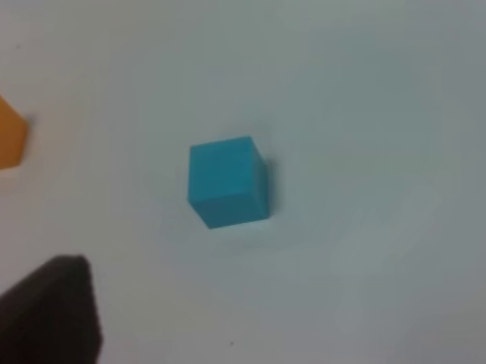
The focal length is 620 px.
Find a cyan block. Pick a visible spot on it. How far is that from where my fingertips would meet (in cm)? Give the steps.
Where the fingertips would meet: at (330, 279), depth ~ 12.0 cm
Cyan block: at (227, 183), depth ~ 38.9 cm
Forward = object depth - fingertip depth = 38.9 - 12.0 = 26.9 cm
Right of the fingertips ~ -5.3 cm
Down from the fingertips ~ 0.9 cm
Straight-line distance = sqrt(forward**2 + right**2 + down**2) = sqrt(26.9**2 + (-5.3)**2 + 0.9**2) = 27.4 cm
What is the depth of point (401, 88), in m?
0.46
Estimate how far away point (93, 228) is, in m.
0.43
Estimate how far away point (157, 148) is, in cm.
46.9
